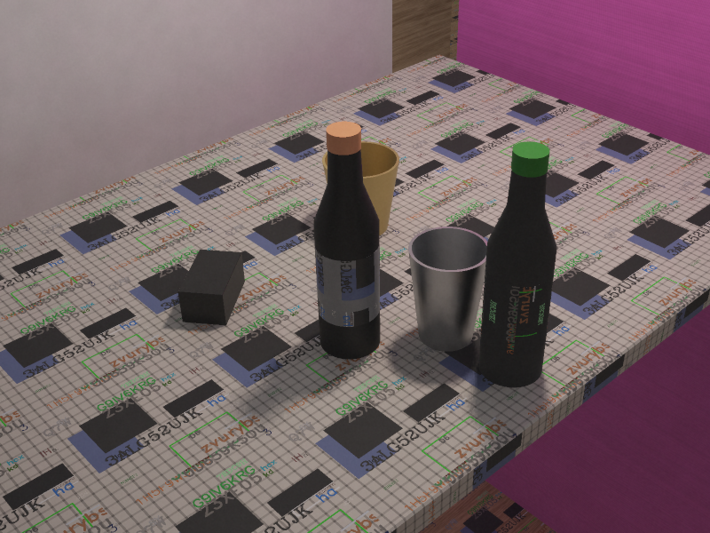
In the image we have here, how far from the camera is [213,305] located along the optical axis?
0.940 m

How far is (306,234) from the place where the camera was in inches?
42.92

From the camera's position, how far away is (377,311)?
895mm

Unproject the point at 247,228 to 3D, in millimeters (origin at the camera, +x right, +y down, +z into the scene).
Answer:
(-127, -45, 1104)

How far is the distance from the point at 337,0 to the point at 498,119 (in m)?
0.358

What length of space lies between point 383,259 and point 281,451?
12.03 inches

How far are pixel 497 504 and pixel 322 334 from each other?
1193mm

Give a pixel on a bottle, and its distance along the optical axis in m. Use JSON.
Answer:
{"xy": [519, 275], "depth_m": 0.796}

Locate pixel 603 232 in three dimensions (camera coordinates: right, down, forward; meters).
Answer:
(0.288, -0.039, 1.081)

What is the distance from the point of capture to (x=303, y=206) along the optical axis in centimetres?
114.3

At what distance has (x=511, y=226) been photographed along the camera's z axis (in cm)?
78.5

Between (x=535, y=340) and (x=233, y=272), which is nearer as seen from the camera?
(x=535, y=340)

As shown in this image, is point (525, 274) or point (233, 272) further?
point (233, 272)

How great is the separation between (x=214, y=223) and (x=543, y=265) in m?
0.462

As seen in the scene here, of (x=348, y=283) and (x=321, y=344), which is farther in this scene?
(x=321, y=344)

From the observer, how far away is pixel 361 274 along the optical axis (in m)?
0.852

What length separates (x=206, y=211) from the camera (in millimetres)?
1138

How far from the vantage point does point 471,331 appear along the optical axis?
2.993 feet
